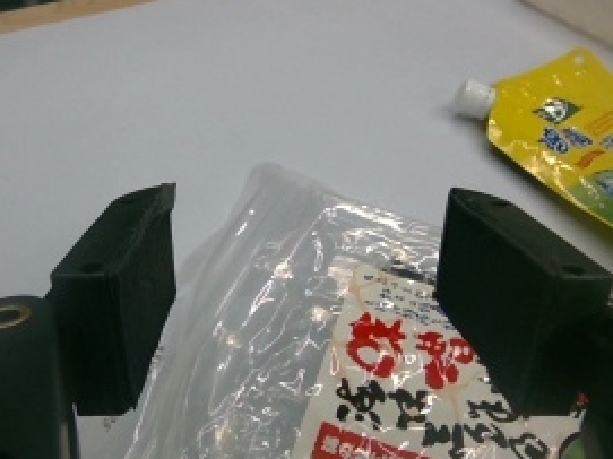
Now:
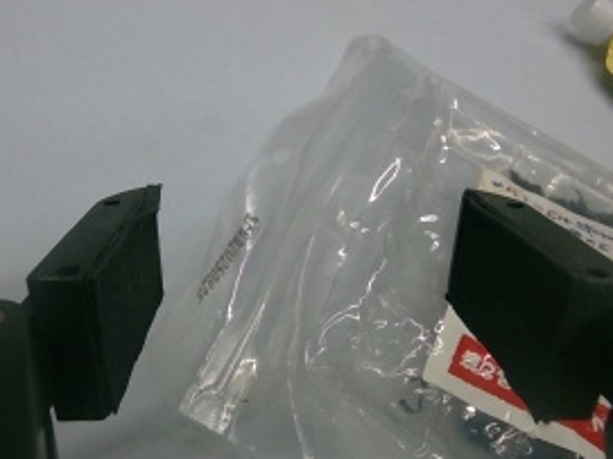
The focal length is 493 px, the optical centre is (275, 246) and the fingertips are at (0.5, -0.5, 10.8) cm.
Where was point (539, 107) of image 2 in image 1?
[427, 188]
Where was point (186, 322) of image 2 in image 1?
[99, 449]
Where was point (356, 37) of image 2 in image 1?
[255, 167]
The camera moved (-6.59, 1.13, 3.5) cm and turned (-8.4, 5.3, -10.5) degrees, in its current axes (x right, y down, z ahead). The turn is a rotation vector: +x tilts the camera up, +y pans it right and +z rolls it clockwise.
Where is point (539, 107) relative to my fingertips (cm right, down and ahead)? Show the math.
Match in image 1: (427, 188)
Lens distortion: small
With the camera's turn undone = (427, 188) rotated by (8.4, -5.3, 10.5) degrees = (396, 141)
Disparity in x = 396 - 539 = -143 px
Pixels from centre = 396 - 275 = 121 px
Depth = (focal length * move right - pixels from centre * move ahead) / disparity = (493 * (-6.59) - 121 * 3.5) / (-143) = (-3248.87 - 423.5) / (-143) = -3672.37 / (-143) = 25.7 cm
Right of the camera: about 13.9 cm
Down from the camera: about -7.4 cm
From the fingertips = (right, down, depth) - fingertips = (13.9, -7.4, 25.7) - (0.5, -0.5, 10.8) = (13.4, -6.9, 14.9) cm
Would the fingertips close on that exact spot? no
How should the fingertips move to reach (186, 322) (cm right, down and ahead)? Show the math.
Match in image 1: (99, 449)
Lens distortion: small
With the camera's turn undone = (99, 449) rotated by (8.4, -5.3, 10.5) degrees = (27, 337)
Disparity in x = 27 - 186 = -159 px
Pixels from centre = 27 - 275 = -248 px
Depth = (focal length * move right - pixels from centre * move ahead) / disparity = (493 * (-6.59) - (-248) * 3.5) / (-159) = (-3248.87 - (-868)) / (-159) = -2380.87 / (-159) = 15.0 cm
Right of the camera = (x - centre x) * depth / focal length = (186 - 275) * 15.0 / 493 = -2.7 cm
Down from the camera = (y - centre y) * depth / focal length = (322 - 246) * 15.0 / 493 = 2.3 cm
From the fingertips = (right, down, depth) - fingertips = (-2.7, 2.3, 15.0) - (0.5, -0.5, 10.8) = (-3.2, 2.8, 4.2) cm
Would the fingertips close on that exact spot? no
